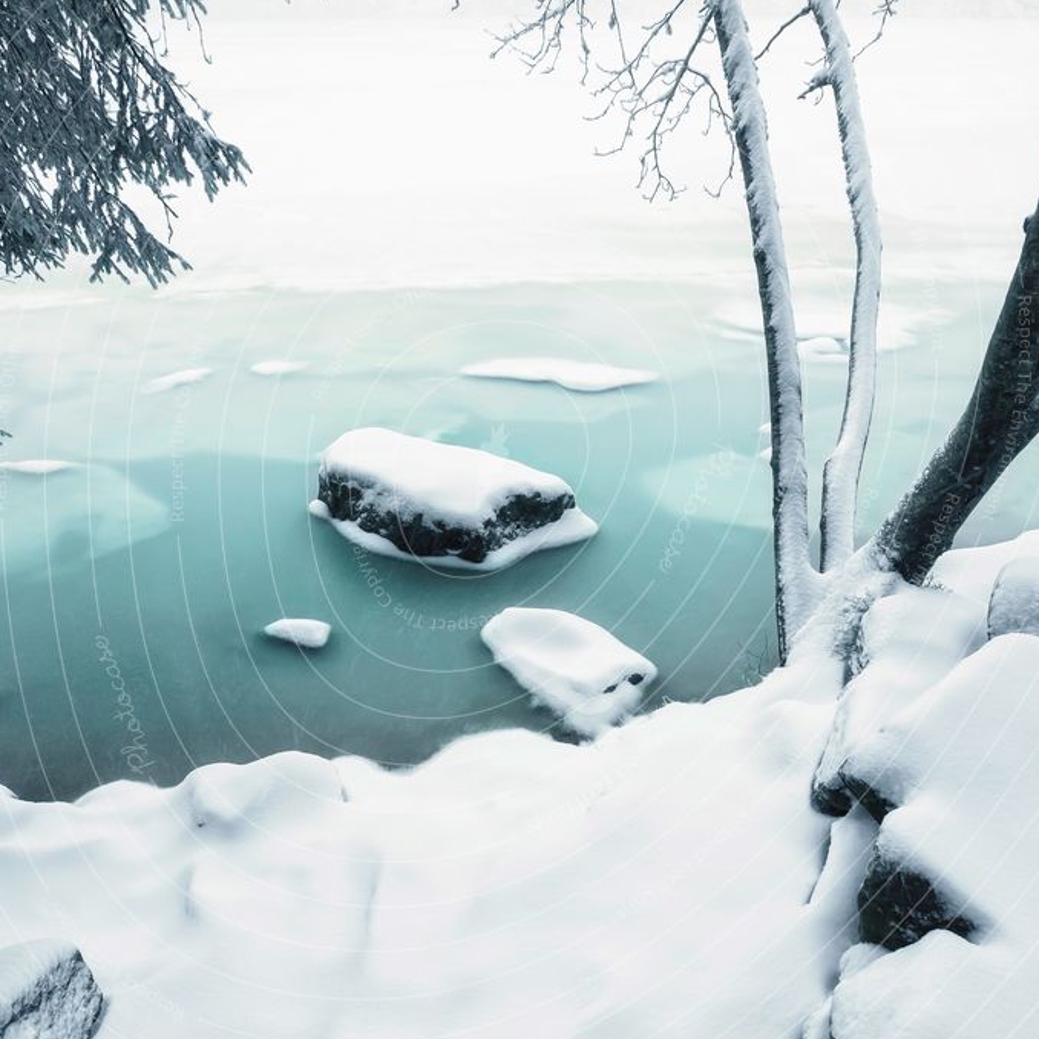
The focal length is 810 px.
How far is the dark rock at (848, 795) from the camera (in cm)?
264.8
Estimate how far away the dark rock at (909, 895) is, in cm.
209.4
